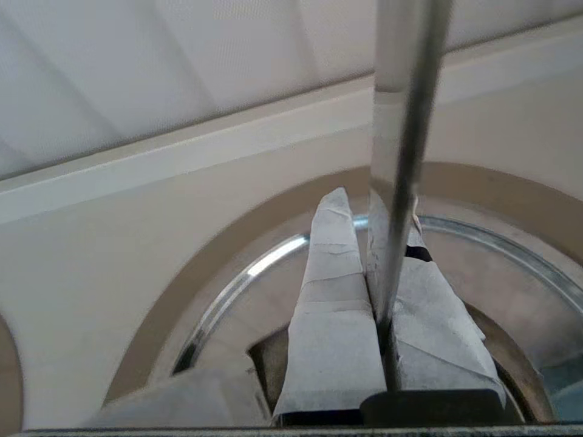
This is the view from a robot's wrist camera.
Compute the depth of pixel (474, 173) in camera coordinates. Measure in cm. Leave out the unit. 22.5
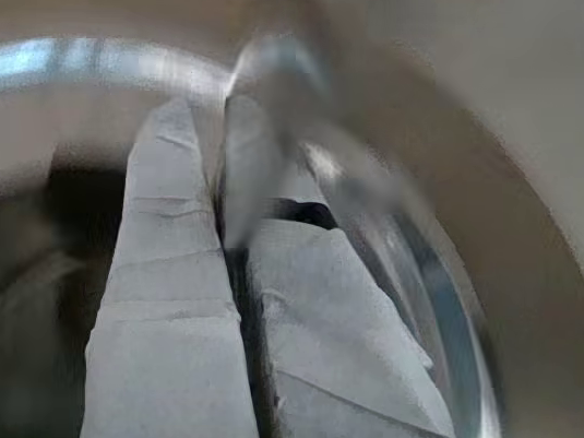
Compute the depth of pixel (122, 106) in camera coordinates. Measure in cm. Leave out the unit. 22.7
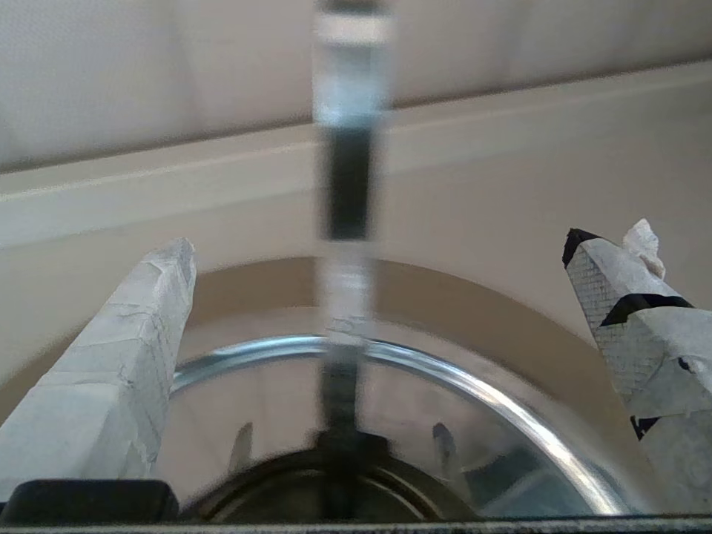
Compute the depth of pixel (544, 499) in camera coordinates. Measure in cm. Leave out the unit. 16.5
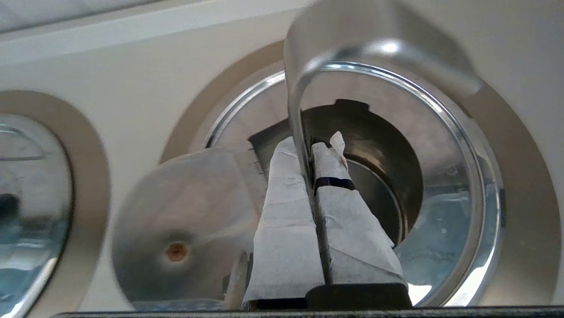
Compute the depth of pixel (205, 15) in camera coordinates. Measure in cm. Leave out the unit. 29.4
